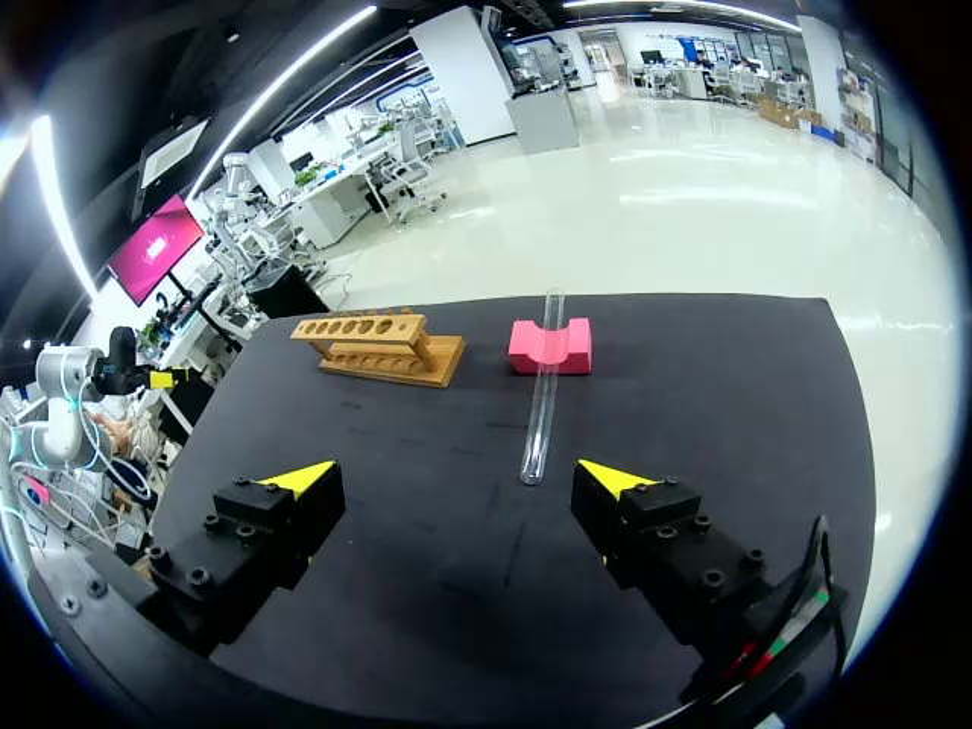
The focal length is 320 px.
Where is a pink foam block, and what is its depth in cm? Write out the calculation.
Position in the image: (568, 348)
Opposite edges: (509, 346), (591, 346)
Apparent size = 591 - 509 = 82 px
Actual size ≈ 8.1 cm
Depth = focal length × actual size / apparent size = 320 × 8.1 / 82 = 31.6 cm
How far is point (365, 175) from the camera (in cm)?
300.1
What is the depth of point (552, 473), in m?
0.26
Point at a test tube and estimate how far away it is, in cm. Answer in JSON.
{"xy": [544, 388], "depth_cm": 31.6}
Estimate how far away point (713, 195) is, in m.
1.65
